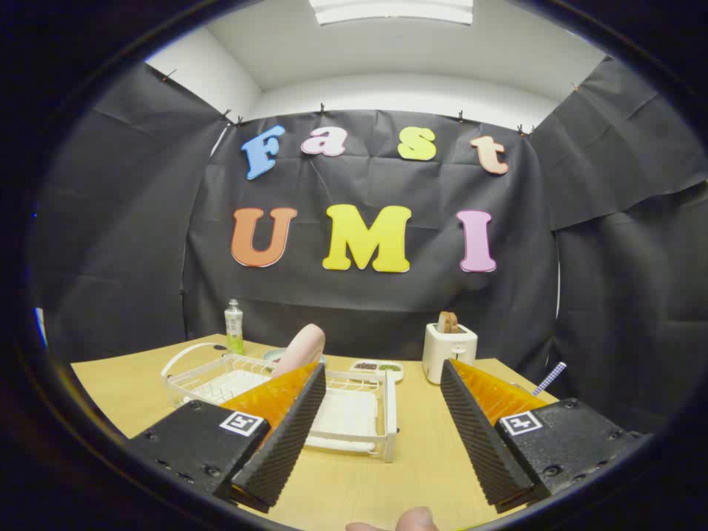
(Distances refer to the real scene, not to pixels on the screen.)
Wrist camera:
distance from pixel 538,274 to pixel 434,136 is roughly 956 mm
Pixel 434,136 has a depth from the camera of 1029 mm.
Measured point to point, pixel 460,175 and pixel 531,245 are 509 mm apart.
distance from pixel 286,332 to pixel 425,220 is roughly 783 mm
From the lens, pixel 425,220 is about 957 mm away.
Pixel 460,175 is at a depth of 981 mm.
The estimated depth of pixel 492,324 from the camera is 860 mm.
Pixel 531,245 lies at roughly 868 mm from the camera.
